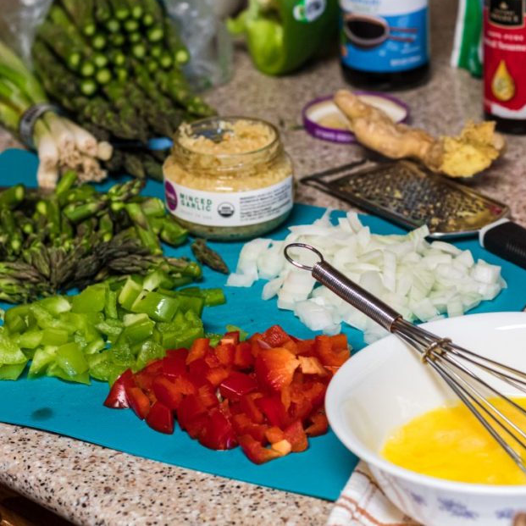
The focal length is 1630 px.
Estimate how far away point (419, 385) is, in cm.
82.0
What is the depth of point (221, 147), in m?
1.043
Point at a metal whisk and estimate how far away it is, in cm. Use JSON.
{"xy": [478, 381], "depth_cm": 80.4}
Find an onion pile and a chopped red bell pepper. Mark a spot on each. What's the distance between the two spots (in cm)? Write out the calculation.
Onion pile: at (372, 268), depth ≈ 97.1 cm
Chopped red bell pepper: at (239, 391), depth ≈ 85.2 cm
Gap in the image plane ≈ 9.0 cm
Depth gap = 97.1 − 85.2 = 11.9 cm
Total distance = √(gap in the image plane² + depth gap²) = √(9.0² + 11.9²) = 14.9 cm
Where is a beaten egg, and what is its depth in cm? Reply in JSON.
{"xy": [482, 453], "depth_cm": 77.6}
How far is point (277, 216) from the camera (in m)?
1.055
